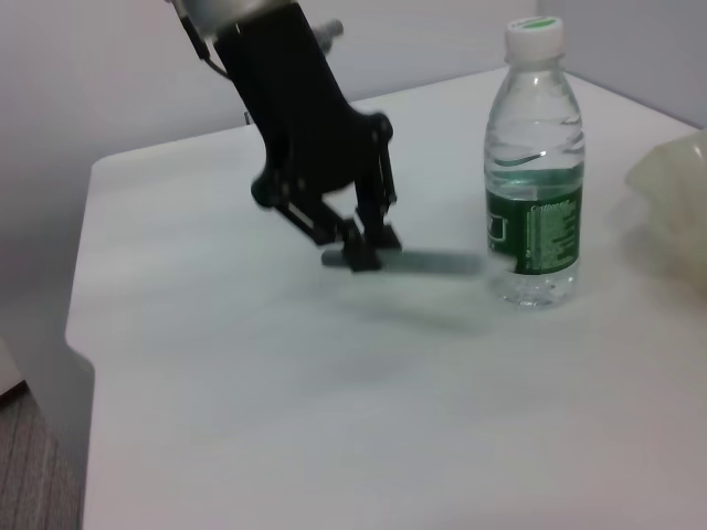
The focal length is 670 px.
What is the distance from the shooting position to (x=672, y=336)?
40.7cm

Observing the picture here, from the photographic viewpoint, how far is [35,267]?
2.915 feet

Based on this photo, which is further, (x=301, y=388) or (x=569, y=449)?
(x=301, y=388)

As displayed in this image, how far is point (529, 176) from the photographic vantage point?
399 millimetres

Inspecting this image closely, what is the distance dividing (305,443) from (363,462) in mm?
37

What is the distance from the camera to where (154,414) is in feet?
1.335

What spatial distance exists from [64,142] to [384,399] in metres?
0.611

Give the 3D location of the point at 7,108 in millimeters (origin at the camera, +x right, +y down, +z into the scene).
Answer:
(-408, -182, 780)

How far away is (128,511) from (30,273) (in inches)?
25.25

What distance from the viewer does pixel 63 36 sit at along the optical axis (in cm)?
76.3

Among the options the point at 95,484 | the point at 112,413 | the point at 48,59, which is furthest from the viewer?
the point at 48,59

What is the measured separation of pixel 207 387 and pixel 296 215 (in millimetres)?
125

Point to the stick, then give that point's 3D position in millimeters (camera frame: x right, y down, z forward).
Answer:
[436, 264], at (46, -1, 405)

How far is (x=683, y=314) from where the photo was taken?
16.66 inches

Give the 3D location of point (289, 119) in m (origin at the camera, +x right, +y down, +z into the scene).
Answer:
(-0.038, -0.078, 0.355)

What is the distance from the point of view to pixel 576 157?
15.63 inches

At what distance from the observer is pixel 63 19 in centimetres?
75.5

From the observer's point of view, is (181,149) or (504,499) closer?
(504,499)
